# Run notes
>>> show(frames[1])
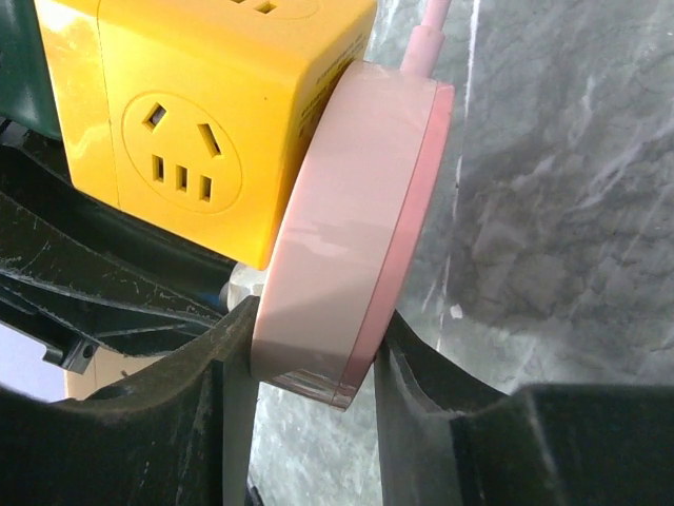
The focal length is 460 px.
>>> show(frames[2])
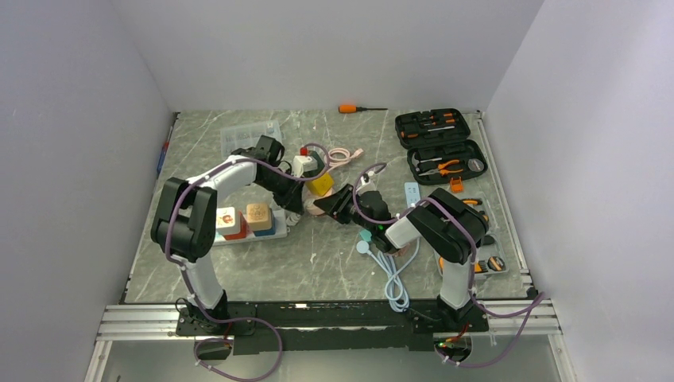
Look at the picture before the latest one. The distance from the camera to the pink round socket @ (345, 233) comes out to 9.8 centimetres.
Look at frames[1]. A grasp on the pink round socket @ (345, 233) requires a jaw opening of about 2.8 centimetres.
